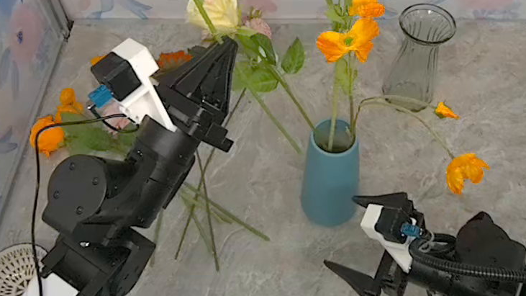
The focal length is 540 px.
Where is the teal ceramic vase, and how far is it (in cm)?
(330, 182), 90.1 cm
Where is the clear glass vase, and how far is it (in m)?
(409, 81), 1.114 m
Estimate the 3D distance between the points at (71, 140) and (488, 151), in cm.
79.5
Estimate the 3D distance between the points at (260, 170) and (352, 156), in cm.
27.2
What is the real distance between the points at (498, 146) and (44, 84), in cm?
96.2
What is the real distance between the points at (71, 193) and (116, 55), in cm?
12.3
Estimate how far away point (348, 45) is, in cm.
64.1
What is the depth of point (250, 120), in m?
1.07
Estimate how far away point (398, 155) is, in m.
1.02
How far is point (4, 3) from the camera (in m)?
1.04
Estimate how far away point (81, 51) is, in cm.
117.9
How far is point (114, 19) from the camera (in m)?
1.26
